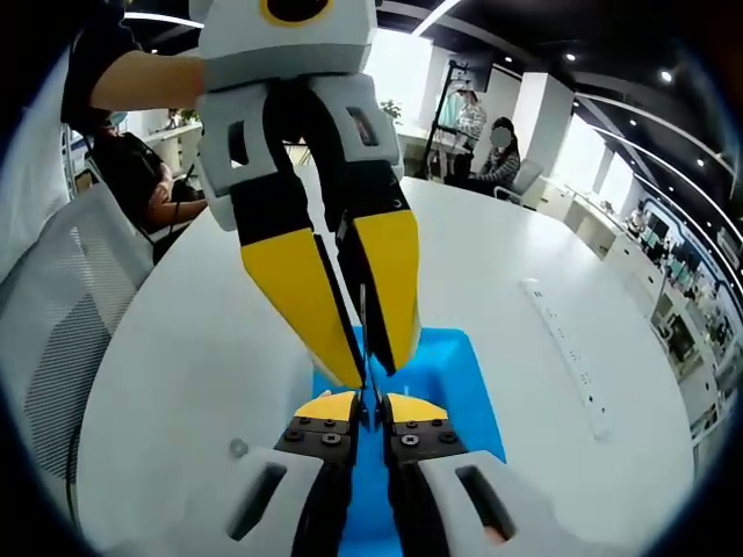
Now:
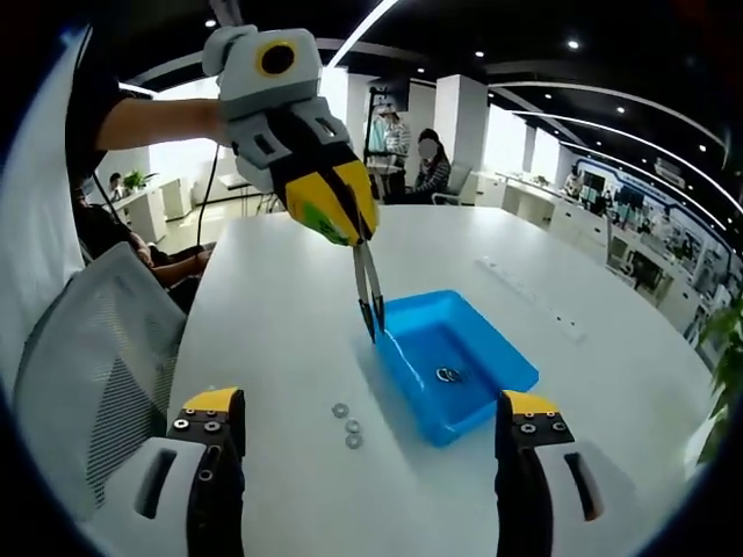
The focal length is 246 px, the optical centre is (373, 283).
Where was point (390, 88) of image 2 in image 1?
[471, 65]
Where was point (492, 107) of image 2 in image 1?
[575, 116]
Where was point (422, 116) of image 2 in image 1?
[501, 104]
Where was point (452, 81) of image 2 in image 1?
[538, 79]
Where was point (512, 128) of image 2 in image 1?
[590, 144]
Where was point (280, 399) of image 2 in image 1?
[190, 404]
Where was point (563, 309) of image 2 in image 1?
[599, 385]
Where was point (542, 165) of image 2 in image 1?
[612, 191]
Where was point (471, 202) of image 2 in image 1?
[534, 207]
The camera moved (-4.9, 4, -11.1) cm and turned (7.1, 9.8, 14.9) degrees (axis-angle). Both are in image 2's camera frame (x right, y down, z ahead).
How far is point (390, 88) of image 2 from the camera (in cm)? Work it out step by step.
Same point in image 1: (471, 65)
Lens distortion: too large to triangulate
Depth: about 145.4 cm
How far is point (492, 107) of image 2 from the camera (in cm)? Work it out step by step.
Same point in image 1: (575, 116)
Lens distortion: too large to triangulate
Depth: about 362.7 cm
